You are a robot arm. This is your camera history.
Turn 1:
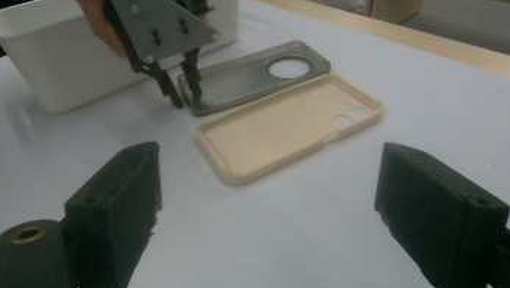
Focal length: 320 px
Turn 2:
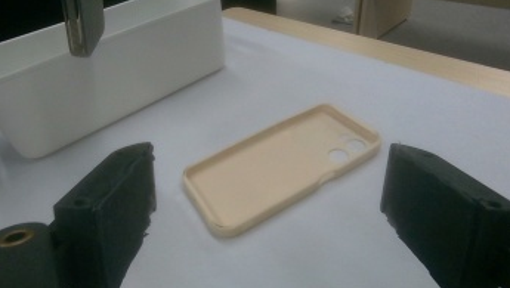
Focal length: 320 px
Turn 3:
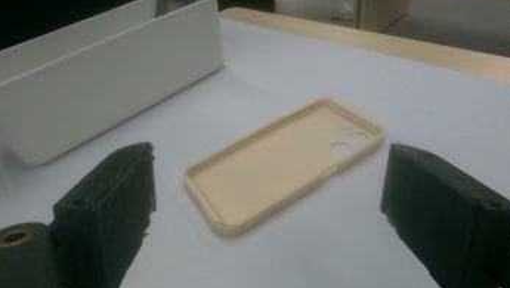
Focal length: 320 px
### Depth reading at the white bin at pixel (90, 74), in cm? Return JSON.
{"answer_cm": 30.9}

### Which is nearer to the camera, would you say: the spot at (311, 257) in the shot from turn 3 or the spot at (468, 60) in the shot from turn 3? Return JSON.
{"answer": "spot at (311, 257) in the shot from turn 3"}

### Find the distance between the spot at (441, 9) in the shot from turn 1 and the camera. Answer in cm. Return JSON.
{"answer_cm": 212.9}

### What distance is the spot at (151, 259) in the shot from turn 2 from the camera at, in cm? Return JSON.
{"answer_cm": 22.8}

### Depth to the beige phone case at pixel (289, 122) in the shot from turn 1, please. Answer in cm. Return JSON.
{"answer_cm": 31.3}

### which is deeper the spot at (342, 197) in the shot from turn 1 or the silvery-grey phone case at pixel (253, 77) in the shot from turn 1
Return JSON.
{"answer": "silvery-grey phone case at pixel (253, 77) in the shot from turn 1"}

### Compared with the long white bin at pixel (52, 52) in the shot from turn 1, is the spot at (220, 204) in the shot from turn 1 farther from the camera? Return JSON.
{"answer": false}

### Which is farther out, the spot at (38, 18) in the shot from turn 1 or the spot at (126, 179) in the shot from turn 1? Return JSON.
{"answer": "spot at (38, 18) in the shot from turn 1"}

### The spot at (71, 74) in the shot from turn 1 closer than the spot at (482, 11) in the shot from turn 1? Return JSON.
{"answer": true}

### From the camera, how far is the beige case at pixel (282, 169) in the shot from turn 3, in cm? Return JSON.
{"answer_cm": 27.6}

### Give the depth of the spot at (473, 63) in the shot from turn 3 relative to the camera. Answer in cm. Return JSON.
{"answer_cm": 39.9}

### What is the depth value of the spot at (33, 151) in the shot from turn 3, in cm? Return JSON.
{"answer_cm": 30.7}

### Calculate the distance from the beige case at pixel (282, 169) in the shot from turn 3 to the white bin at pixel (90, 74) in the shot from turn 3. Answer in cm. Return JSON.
{"answer_cm": 20.9}

